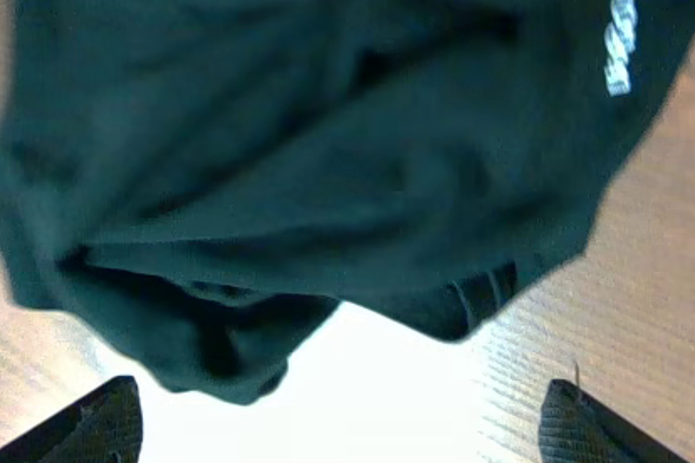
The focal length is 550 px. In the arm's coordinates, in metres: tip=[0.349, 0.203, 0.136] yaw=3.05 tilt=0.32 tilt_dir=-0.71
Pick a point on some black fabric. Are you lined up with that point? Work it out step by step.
Black fabric: at (314, 126)
Spot straight below the gripper: (418, 251)
Gap right in the image: about -0.035 m
Gap up in the image: about 0.043 m
Image right, in the arm's axes = (cos(yaw), sin(yaw)) = (cos(3.05), sin(3.05)) = (-0.996, 0.091)
Image up, in the arm's axes = (-sin(yaw), cos(yaw)) = (-0.091, -0.996)
Move = gap right * image right + gap up * image up = -0.035 * (-0.996, 0.091) + 0.043 * (-0.091, -0.996) = (0.031, -0.046) m
New position = tip + move = (0.349, 0.203) + (0.031, -0.046) = (0.380, 0.157) m
Distance to move = sqrt(0.031^2 + (-0.046)^2) = 0.055 m
Lined up (within 0.02 m)? 0.055 >= 0.02, so no
